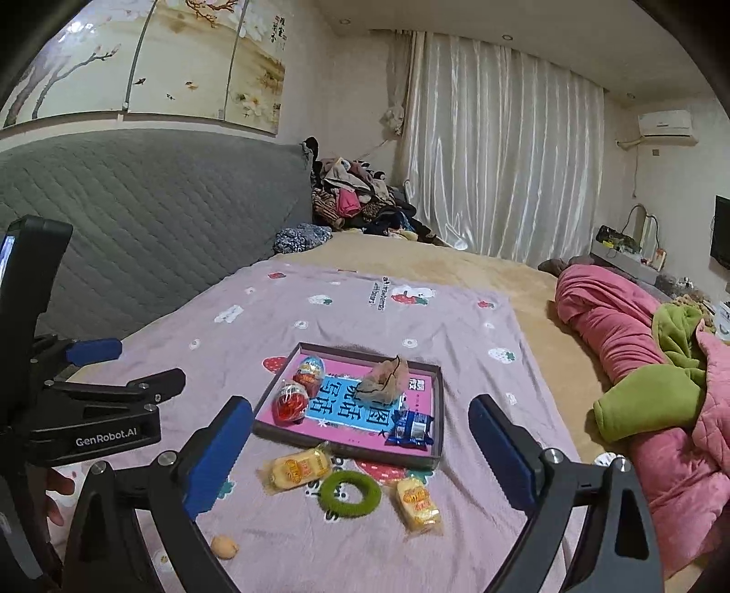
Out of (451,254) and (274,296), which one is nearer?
(274,296)

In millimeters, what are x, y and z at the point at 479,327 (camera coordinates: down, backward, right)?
(24, -752, 334)

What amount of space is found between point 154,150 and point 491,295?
1283 mm

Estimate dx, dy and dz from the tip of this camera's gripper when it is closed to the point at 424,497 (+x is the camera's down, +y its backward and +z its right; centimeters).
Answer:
(19.7, -17.8, 8.1)

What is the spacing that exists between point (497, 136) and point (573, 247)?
1.428 metres

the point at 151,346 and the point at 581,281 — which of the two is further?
the point at 581,281

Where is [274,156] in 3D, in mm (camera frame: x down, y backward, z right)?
(-907, -1321, -489)

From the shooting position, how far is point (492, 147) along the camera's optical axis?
2.066 m

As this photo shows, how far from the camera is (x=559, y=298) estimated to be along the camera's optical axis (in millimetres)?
836

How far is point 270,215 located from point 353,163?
1115mm

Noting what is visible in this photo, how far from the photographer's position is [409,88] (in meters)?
1.978

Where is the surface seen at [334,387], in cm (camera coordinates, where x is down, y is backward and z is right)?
(13.1, -52.8, -5.4)

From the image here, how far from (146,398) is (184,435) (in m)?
0.340

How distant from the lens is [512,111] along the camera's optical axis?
6.094 ft

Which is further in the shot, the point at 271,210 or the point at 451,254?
the point at 451,254

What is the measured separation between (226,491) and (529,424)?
20.95 inches

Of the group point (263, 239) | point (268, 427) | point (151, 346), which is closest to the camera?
point (268, 427)

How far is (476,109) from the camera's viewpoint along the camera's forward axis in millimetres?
1922

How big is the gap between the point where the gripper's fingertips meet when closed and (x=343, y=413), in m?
0.366

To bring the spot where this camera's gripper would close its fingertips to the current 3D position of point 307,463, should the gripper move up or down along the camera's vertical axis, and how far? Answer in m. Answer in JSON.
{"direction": "down", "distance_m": 0.161}

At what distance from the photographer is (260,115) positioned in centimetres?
129.5

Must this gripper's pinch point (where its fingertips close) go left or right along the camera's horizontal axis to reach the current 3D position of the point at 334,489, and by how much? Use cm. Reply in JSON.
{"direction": "left", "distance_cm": 3.9}

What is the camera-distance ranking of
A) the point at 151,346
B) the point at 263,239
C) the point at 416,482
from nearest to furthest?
the point at 416,482
the point at 151,346
the point at 263,239

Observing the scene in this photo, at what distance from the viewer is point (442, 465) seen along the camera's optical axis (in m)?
0.380

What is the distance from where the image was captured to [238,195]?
3.393ft

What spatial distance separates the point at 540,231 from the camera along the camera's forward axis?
7.706 ft

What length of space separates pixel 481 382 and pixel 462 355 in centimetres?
9.2
